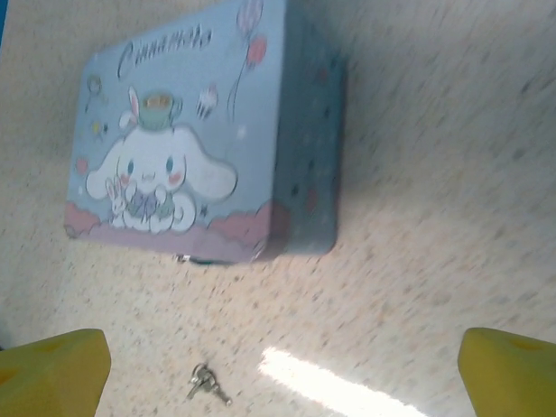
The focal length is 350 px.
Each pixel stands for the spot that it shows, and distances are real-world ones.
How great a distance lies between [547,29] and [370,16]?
9.1 centimetres

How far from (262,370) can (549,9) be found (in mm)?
249

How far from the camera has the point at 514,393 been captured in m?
0.073

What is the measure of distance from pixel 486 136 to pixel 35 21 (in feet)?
1.938

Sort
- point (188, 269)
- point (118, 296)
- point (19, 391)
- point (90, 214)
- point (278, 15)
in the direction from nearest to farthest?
point (19, 391), point (278, 15), point (90, 214), point (188, 269), point (118, 296)

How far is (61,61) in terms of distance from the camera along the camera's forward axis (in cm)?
43.6

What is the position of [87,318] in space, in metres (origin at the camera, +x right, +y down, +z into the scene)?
(-0.191, 0.109, 0.348)

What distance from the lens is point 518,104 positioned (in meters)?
0.167

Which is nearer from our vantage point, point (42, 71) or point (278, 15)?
point (278, 15)

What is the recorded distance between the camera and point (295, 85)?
161 mm

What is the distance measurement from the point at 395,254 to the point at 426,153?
0.056m

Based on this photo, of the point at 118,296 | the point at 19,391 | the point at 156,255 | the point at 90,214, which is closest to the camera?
the point at 19,391

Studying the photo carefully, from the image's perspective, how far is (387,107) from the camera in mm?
202

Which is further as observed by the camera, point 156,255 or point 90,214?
point 156,255

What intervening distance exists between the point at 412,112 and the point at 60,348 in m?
0.188

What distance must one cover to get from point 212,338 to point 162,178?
13.0 cm

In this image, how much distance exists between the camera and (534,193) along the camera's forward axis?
159 mm

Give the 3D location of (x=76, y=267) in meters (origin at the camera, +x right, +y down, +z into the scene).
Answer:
(-0.213, 0.062, 0.368)

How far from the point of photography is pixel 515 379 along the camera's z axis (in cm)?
7.2

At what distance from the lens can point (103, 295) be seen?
336mm

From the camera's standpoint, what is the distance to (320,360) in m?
0.207

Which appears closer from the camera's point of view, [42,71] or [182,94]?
[182,94]

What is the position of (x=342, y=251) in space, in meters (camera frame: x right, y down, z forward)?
(0.038, 0.025, 0.207)
